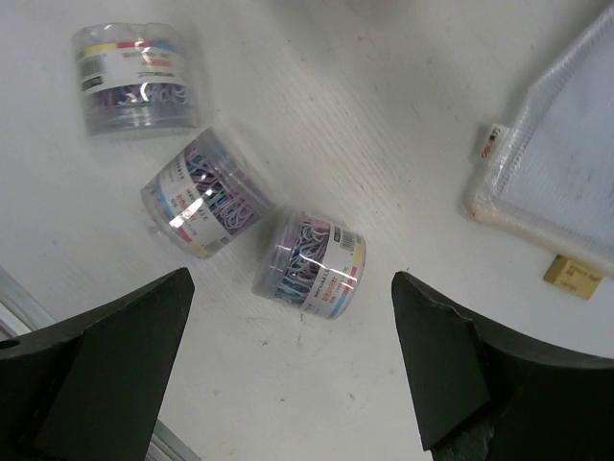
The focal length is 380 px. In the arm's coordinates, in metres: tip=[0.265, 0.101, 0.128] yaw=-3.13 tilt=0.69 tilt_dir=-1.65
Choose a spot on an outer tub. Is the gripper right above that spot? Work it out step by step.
Outer tub: at (137, 77)
Going straight down, the gripper lands at: (287, 244)
Error right in the picture ≈ -0.074 m
Error up in the picture ≈ 0.085 m
Picture right, in the arm's axes = (cos(yaw), sin(yaw)) = (cos(-3.13), sin(-3.13)) = (-1.000, -0.012)
Picture up, in the arm's axes = (-sin(yaw), cos(yaw)) = (0.012, -1.000)
Move = error right × picture right + error up × picture up = -0.074 × (-1.000, -0.012) + 0.085 × (0.012, -1.000) = (0.075, -0.084) m
Target = tip + move = (0.265, 0.101) + (0.075, -0.084) = (0.340, 0.017) m
Length of the move = √(0.075² + (-0.084)²) = 0.113 m
Lined up (within 0.02 m)? 0.113 ≥ 0.02, so no
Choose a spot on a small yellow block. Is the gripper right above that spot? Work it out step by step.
Small yellow block: at (573, 276)
Going straight down, the gripper lands at: (287, 244)
Error right in the picture ≈ 0.210 m
Error up in the picture ≈ -0.034 m
Picture right, in the arm's axes = (cos(yaw), sin(yaw)) = (cos(-3.13), sin(-3.13)) = (-1.000, -0.012)
Picture up, in the arm's axes = (-sin(yaw), cos(yaw)) = (0.012, -1.000)
Move = error right × picture right + error up × picture up = 0.210 × (-1.000, -0.012) + (-0.034) × (0.012, -1.000) = (-0.210, 0.031) m
Target = tip + move = (0.265, 0.101) + (-0.210, 0.031) = (0.055, 0.132) m
Length of the move = √((-0.210)² + 0.031²) = 0.212 m
Lined up (within 0.02 m)? 0.212 ≥ 0.02, so no
